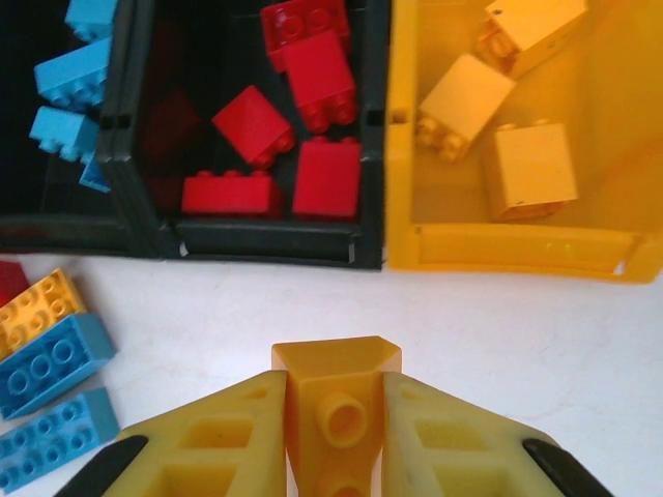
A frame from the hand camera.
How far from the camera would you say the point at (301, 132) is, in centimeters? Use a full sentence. Along the camera's viewing axis, the point at (301, 132) is 24.9 centimetres out.
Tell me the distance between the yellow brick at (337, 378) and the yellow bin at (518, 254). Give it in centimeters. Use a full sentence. distance from the yellow brick at (337, 378) to the yellow bin at (518, 254) is roughly 13.6 centimetres
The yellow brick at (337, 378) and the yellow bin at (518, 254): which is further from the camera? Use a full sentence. As for the yellow brick at (337, 378) and the yellow bin at (518, 254), the farther away is the yellow bin.
